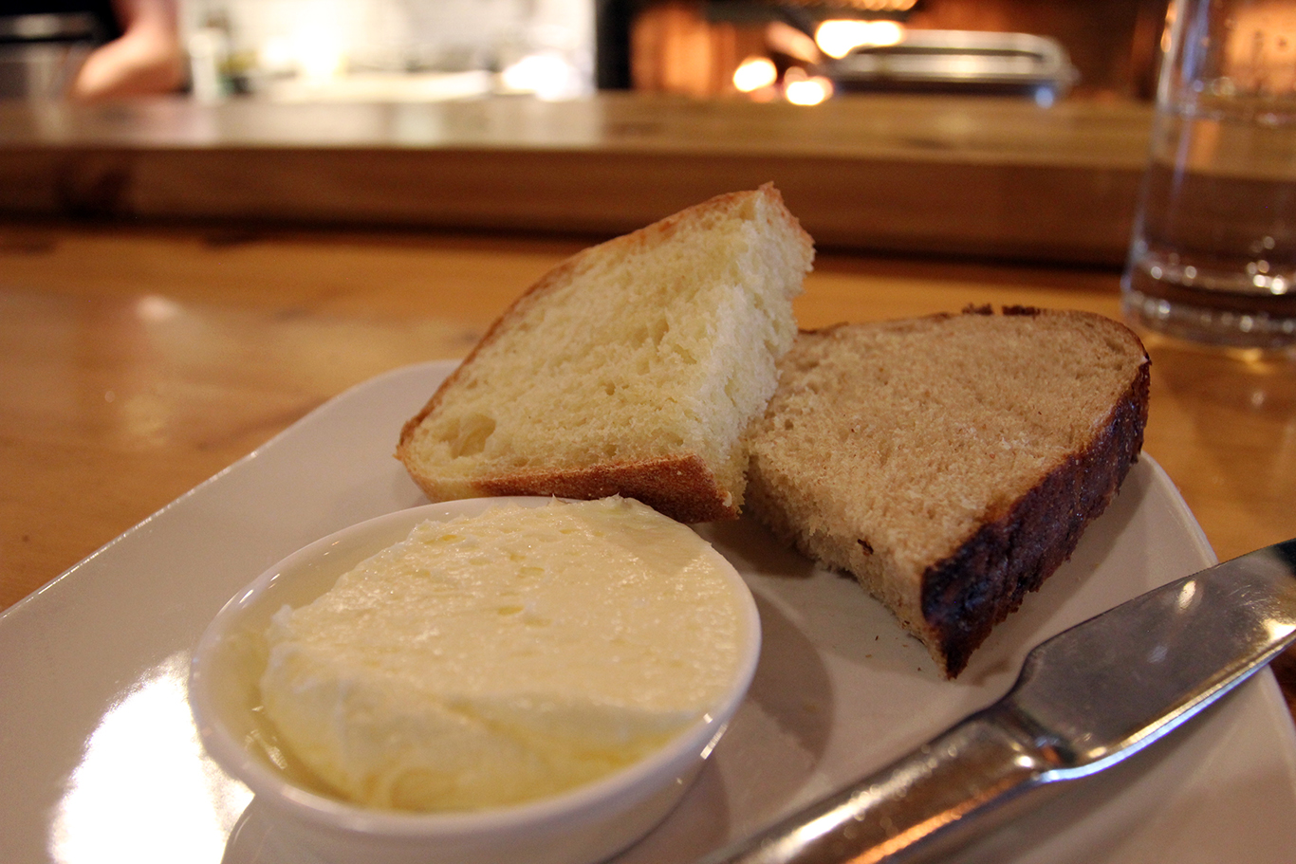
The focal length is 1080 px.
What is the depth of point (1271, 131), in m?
0.251
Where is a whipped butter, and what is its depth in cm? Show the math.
Position in the image: (506, 657)
Edge pixels: (268, 715), (743, 598)
Apparent span = sqrt((743 - 268)**2 + (715 - 598)**2) = 489 px
True span ~ 6.0 cm
Distance from the camera = focal length * true span / apparent span = 1080 * 6.0 / 489 = 13.3 cm
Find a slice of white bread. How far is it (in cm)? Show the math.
Position in the image: (626, 367)
Edge pixels: (424, 491), (813, 250)
Apparent span = sqrt((813 - 424)**2 + (491 - 250)**2) = 458 px
True span ~ 7.8 cm
Distance from the camera = focal length * true span / apparent span = 1080 * 7.8 / 458 = 18.4 cm
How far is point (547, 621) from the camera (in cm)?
13.7
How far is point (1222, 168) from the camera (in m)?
0.259
